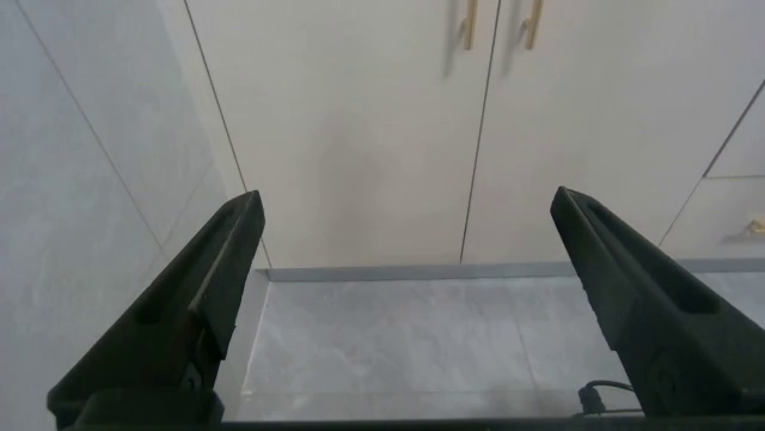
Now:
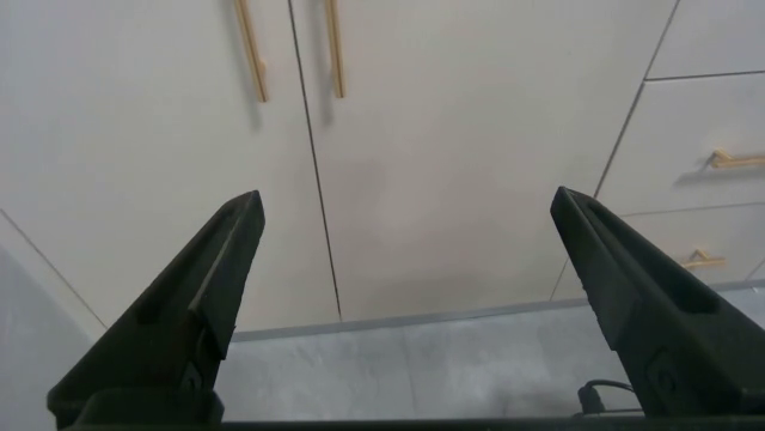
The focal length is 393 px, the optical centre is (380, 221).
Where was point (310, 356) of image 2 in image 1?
[423, 299]
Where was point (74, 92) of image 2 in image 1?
[337, 41]
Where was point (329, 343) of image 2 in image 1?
[438, 290]
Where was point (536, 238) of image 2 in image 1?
[646, 197]
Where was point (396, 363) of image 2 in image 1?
[500, 310]
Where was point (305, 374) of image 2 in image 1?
[421, 313]
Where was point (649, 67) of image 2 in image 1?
out of view
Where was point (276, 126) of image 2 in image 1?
[475, 77]
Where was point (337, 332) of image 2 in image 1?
[444, 282]
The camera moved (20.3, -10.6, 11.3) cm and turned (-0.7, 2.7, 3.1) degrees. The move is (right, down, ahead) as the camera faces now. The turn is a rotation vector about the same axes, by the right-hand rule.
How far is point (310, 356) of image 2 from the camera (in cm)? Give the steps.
Same point in image 1: (423, 299)
Lens distortion: small
Without the rotation = (423, 299) rotated by (0.7, -2.7, -3.1) degrees = (408, 292)
Disparity in x = 408 - 310 = 98 px
Pixels from centre = 408 - 380 = 28 px
Depth = (focal length · move right - pixels from centre · move ahead) / disparity = (393 · 20.3 - 28 · 11.3) / 98 = (7977.9 - 316.4) / 98 = 7661.5 / 98 = 78.2 cm
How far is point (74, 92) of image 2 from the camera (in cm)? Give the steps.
Same point in image 1: (337, 41)
Lens distortion: small
Without the rotation = (337, 41) rotated by (0.7, -2.7, -3.1) degrees = (308, 37)
Disparity in x = 308 - 74 = 234 px
Pixels from centre = 308 - 380 = -72 px
Depth = (focal length · move right - pixels from centre · move ahead) / disparity = (393 · 20.3 - (-72) · 11.3) / 234 = (7977.9 - (-813.6)) / 234 = 8791.5 / 234 = 37.6 cm
